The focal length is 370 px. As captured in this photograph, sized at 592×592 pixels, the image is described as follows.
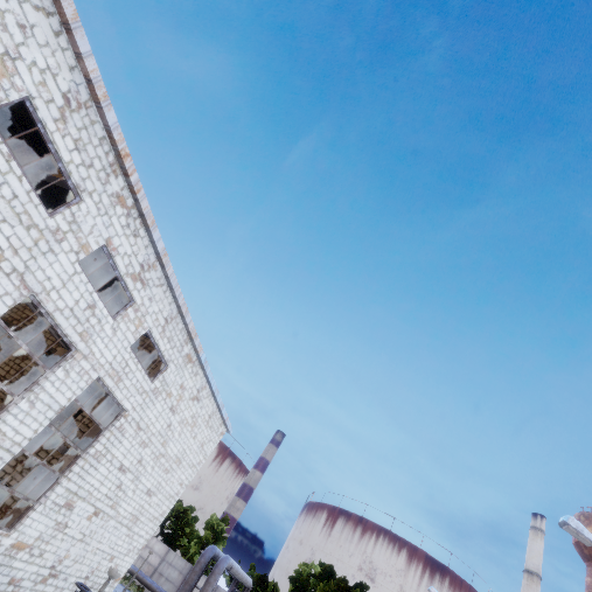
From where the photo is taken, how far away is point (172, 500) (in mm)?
22862

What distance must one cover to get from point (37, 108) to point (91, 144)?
5.18ft

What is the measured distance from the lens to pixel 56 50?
365 inches

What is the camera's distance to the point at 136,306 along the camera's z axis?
47.9 ft

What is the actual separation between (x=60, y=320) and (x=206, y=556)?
1749cm

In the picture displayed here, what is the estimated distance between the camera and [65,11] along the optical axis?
8883 mm

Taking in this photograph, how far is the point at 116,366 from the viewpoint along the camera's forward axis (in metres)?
14.8

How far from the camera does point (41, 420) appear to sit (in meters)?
12.8

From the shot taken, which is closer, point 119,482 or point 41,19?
point 41,19

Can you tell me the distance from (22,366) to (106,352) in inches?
329

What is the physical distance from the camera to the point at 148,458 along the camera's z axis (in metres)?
19.1

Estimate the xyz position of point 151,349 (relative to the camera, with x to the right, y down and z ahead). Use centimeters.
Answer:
(-740, 275, 1952)

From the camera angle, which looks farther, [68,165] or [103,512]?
[103,512]

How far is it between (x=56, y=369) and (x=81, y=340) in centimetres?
114

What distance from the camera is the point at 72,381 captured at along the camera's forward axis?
1329 cm

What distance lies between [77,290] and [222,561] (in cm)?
1840

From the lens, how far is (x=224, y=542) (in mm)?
39875

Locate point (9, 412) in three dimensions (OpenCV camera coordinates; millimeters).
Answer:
(-8616, 3519, 11678)

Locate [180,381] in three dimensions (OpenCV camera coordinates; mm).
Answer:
(-5782, 4276, 19079)

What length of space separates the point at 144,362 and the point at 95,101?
1237 cm

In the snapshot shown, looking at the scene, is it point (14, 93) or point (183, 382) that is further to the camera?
point (183, 382)

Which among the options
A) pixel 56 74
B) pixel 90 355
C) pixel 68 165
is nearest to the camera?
pixel 56 74

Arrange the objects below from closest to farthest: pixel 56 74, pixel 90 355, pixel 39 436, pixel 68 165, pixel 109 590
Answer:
pixel 56 74 → pixel 68 165 → pixel 90 355 → pixel 39 436 → pixel 109 590
